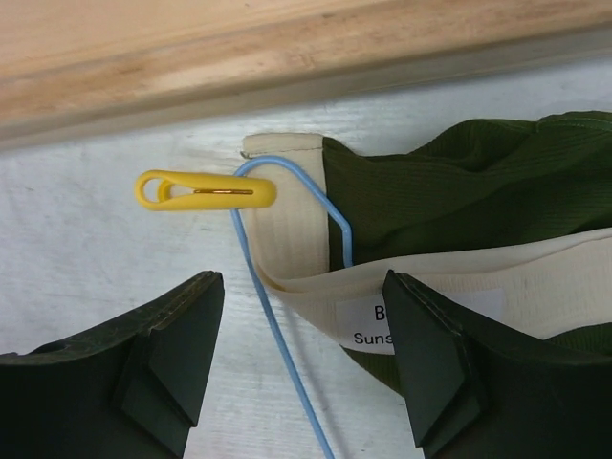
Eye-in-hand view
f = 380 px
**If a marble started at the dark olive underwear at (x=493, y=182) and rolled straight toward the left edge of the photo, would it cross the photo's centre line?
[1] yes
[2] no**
1

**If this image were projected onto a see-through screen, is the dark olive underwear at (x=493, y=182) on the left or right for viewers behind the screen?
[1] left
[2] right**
1

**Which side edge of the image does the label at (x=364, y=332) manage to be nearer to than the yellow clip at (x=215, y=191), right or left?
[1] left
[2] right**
2

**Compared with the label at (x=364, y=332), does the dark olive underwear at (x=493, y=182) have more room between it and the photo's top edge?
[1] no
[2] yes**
1

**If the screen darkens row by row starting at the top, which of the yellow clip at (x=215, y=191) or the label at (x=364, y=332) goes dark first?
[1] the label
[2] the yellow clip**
2

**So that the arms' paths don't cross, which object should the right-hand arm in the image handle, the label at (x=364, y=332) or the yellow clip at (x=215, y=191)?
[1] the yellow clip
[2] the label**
2

